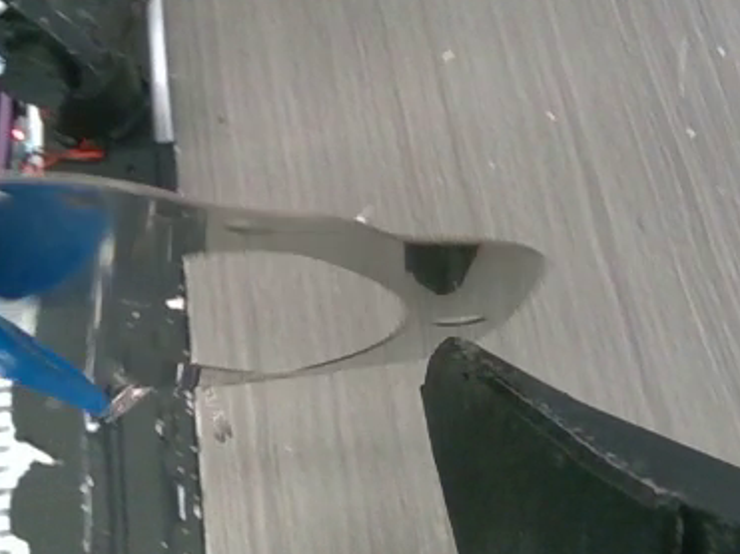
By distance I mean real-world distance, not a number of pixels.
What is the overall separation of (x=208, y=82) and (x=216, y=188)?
7.2 centimetres

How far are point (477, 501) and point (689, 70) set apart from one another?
456 mm

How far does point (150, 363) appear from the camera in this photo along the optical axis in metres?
0.465

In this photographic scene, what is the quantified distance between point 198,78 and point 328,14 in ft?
0.296

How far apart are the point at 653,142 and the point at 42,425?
1.213ft

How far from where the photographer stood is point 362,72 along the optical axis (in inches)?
20.74

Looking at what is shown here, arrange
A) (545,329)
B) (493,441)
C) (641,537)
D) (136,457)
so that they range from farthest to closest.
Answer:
(545,329) > (136,457) > (493,441) > (641,537)

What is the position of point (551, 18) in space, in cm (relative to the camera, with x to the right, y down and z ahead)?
(10.4, -15.4, 53.9)

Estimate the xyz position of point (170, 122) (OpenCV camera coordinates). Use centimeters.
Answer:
(-12.2, -9.5, 51.4)

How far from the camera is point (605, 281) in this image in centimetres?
48.7

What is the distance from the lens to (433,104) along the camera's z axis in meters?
0.520

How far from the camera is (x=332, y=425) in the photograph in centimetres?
45.8

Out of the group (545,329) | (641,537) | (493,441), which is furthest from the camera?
(545,329)

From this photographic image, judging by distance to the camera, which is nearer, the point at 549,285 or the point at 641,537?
the point at 641,537

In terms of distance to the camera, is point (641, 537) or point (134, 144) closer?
point (641, 537)

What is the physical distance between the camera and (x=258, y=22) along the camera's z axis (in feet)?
1.764

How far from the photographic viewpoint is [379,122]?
515 millimetres

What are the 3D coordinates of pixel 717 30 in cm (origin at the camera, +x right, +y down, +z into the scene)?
(19.3, -14.1, 53.8)

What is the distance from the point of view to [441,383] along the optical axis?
0.480 ft

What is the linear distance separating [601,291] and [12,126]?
0.357m

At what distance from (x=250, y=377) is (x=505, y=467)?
1.143 feet

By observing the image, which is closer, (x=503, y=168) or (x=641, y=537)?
(x=641, y=537)

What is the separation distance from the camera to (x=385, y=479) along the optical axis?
0.451m
